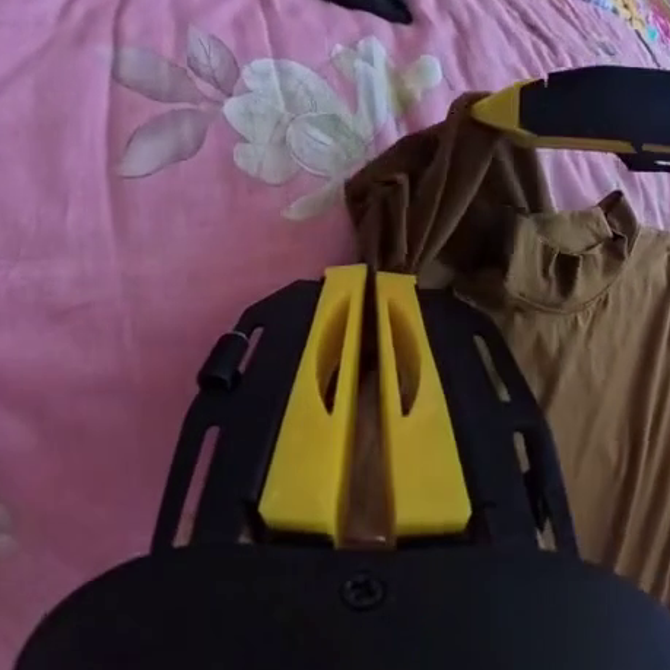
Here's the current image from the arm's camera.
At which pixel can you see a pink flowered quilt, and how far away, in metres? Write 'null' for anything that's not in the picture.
(x=53, y=165), 0.174 m
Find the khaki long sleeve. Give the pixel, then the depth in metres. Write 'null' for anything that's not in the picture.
(x=624, y=371), 0.307 m
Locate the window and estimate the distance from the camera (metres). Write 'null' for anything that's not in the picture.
null
